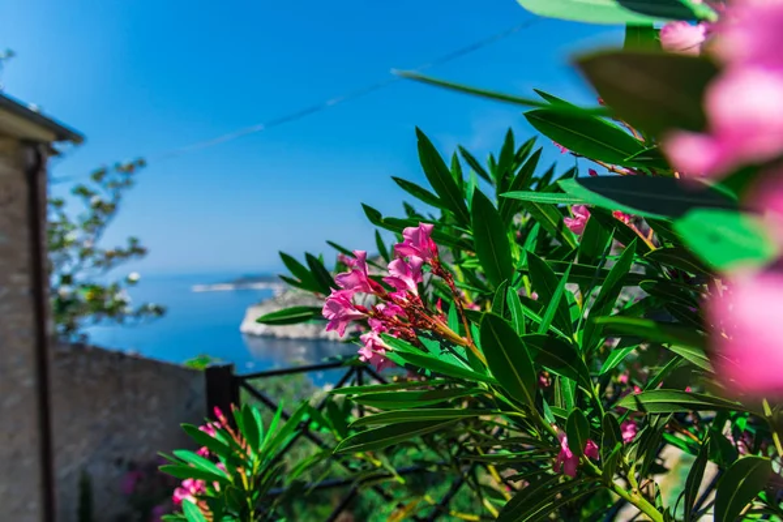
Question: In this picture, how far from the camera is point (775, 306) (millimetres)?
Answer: 271

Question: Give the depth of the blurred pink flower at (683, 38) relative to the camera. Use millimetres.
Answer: 444

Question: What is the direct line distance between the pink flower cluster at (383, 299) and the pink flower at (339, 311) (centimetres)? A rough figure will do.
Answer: 5

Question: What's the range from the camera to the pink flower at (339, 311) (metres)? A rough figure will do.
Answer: 0.71

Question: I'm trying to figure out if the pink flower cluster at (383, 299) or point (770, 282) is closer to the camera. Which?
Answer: point (770, 282)

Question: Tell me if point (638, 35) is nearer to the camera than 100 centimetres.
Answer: Yes

